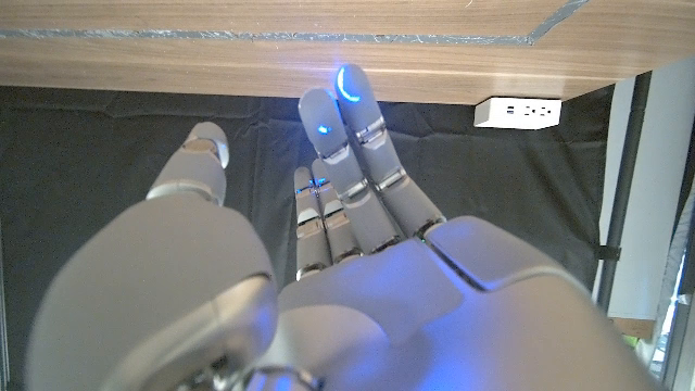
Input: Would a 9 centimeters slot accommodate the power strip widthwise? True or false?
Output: true
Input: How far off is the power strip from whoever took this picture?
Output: 48.9 centimeters
